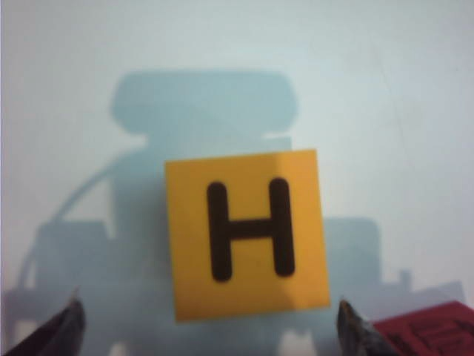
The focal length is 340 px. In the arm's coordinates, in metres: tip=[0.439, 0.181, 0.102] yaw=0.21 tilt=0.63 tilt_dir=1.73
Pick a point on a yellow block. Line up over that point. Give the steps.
Yellow block: pixel (229, 274)
Where the gripper would land: (211, 298)
Gap right in the image ≈ 0.005 m
Gap up in the image ≈ 0.007 m
Image right, in the arm's axes = (cos(yaw), sin(yaw)) = (cos(0.21), sin(0.21)) = (0.978, 0.208)
Image up, in the arm's axes = (-sin(yaw), cos(yaw)) = (-0.208, 0.978)
Move = gap right × image right + gap up × image up = 0.005 × (0.978, 0.208) + 0.007 × (-0.208, 0.978) = (0.003, 0.008) m
Goal = tip + move = (0.439, 0.181) + (0.003, 0.008) = (0.442, 0.189) m
Distance to move = √(0.003² + 0.008²) = 0.009 m
Lined up before the move (within 0.02 m)? 0.009 < 0.02, so yes
